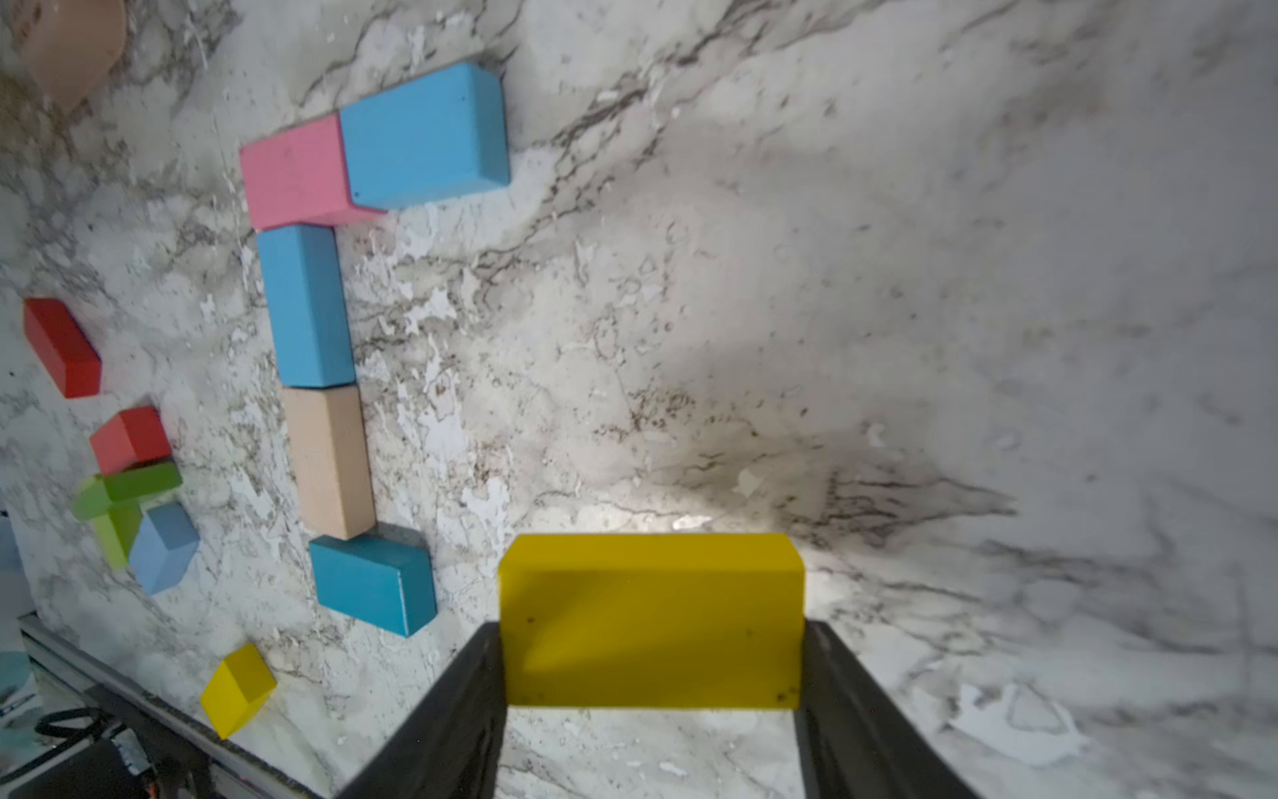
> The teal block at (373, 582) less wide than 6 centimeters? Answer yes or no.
yes
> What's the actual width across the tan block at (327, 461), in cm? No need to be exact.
3 centimeters
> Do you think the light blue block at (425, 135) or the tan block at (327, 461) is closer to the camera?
the light blue block
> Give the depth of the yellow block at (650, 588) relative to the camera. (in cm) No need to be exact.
9 centimeters
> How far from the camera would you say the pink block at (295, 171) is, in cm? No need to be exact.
16 centimeters
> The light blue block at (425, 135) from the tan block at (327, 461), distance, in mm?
127 millimeters
